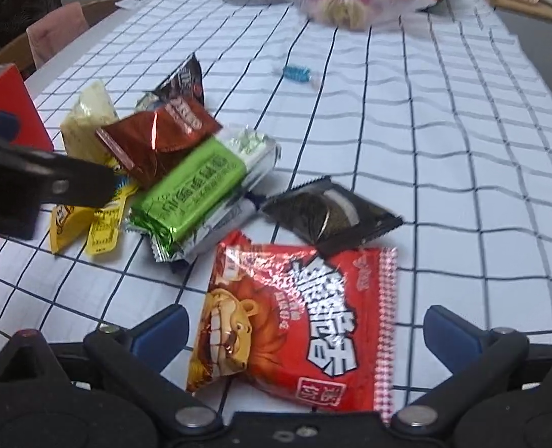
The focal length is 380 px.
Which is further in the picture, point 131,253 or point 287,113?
point 287,113

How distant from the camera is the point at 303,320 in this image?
183 millimetres

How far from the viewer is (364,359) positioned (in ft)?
0.57

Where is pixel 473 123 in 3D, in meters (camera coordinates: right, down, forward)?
(0.187, -0.097, 0.315)

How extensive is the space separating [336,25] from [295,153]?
0.957 feet

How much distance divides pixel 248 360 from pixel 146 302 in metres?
0.09

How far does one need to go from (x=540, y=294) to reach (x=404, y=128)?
0.612 ft

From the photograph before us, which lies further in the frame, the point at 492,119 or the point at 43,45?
the point at 43,45

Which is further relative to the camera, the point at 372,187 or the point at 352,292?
the point at 372,187

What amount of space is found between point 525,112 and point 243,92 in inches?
12.02

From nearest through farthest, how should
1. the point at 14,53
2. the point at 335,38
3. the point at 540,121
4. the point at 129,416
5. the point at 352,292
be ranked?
the point at 129,416
the point at 352,292
the point at 540,121
the point at 335,38
the point at 14,53

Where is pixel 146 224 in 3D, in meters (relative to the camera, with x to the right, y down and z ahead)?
(-0.081, 0.000, 0.225)

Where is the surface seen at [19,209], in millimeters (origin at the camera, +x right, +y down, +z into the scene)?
(-80, -4, 97)

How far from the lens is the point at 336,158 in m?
0.30

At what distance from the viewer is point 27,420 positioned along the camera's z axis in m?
0.05

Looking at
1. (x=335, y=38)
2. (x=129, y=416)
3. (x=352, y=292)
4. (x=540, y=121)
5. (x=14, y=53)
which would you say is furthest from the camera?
(x=14, y=53)

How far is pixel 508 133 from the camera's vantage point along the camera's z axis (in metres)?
0.30

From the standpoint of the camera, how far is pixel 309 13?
501mm

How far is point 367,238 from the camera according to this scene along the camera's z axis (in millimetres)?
210

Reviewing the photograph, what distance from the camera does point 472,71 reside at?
0.38 m

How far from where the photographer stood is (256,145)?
0.26 meters

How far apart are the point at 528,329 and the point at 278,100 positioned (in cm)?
29.9

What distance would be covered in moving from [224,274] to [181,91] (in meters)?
0.22
